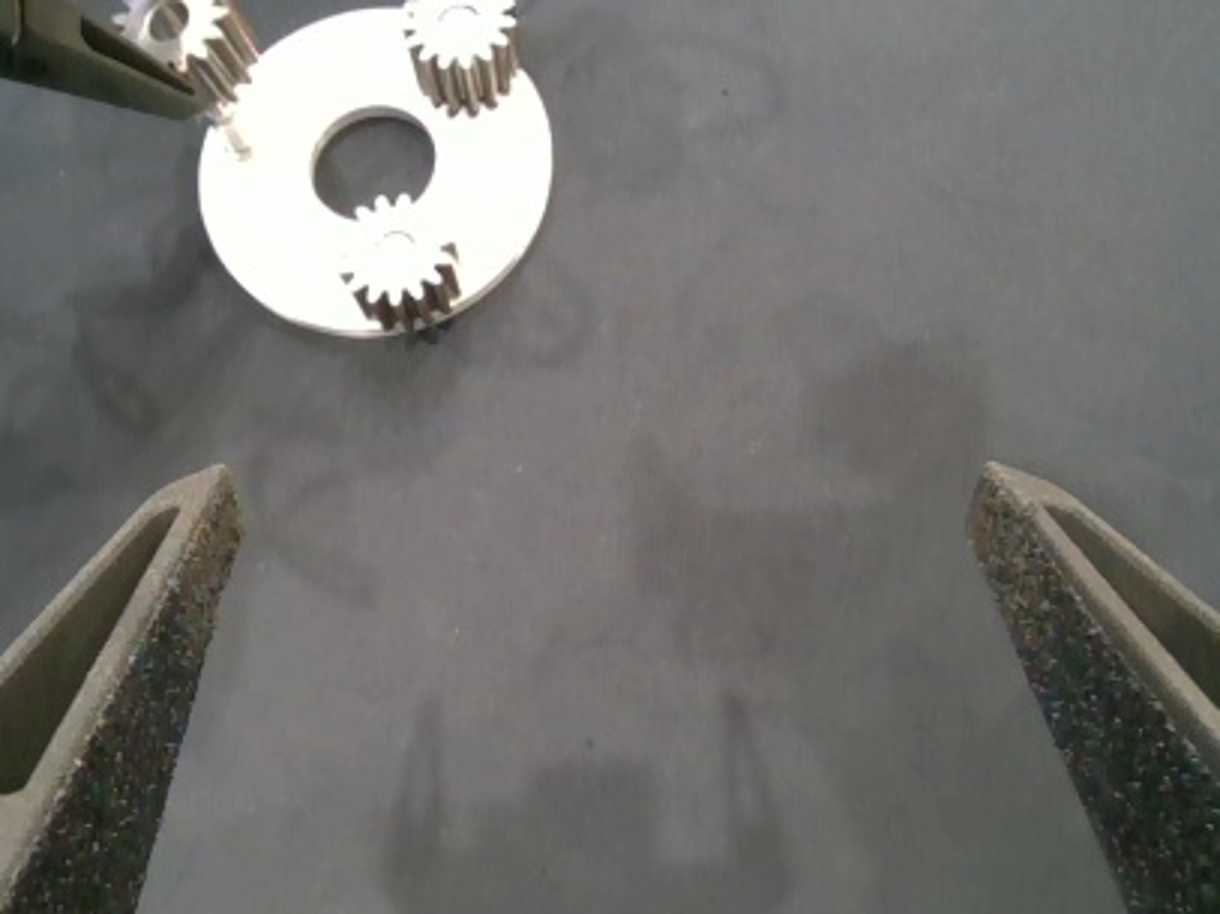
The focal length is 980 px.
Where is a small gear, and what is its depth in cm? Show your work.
Position in the image: (478, 76)
Edge pixels: (412, 58), (517, 58)
Apparent size = 517 − 412 = 105 px
Real size ≈ 3.8 cm
Distance = focal length × real size ÷ apparent size = 980 × 3.8 ÷ 105 = 35.5 cm
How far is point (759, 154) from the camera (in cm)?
36.6
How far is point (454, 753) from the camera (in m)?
0.330
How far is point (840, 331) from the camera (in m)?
0.348
